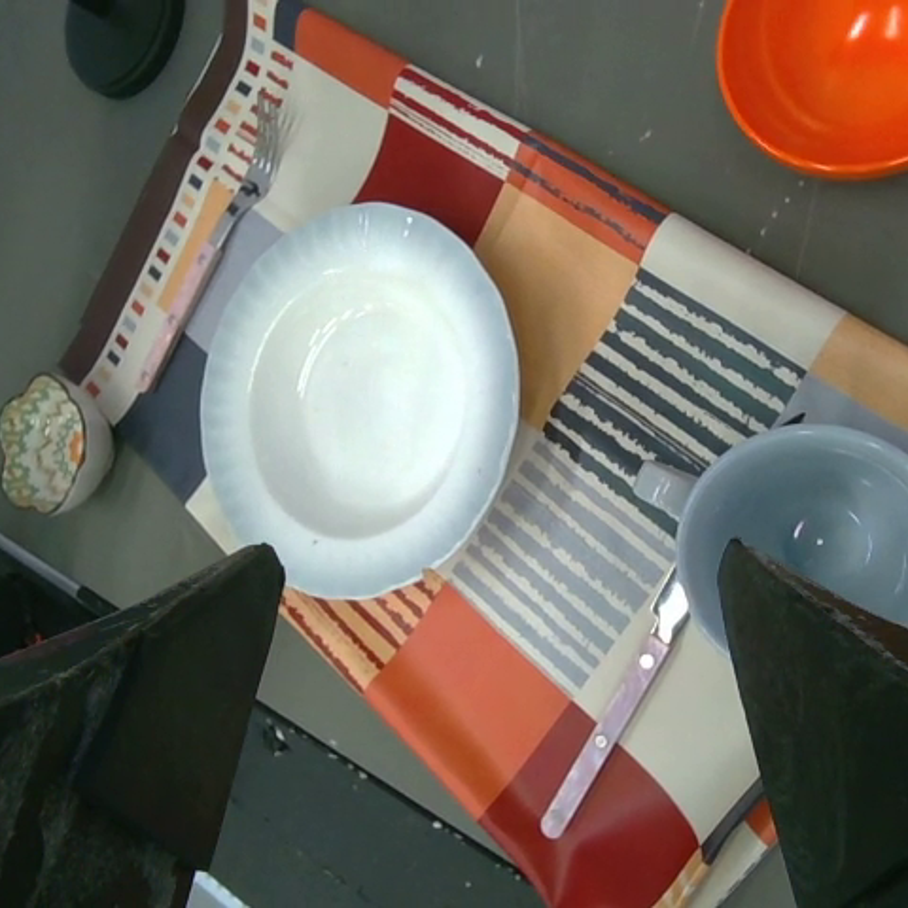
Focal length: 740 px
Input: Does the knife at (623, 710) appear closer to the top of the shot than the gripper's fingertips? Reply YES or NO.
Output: NO.
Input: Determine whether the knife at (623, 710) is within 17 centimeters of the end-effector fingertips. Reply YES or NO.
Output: NO.
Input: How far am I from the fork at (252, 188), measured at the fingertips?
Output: My estimate: 41.8 centimeters.
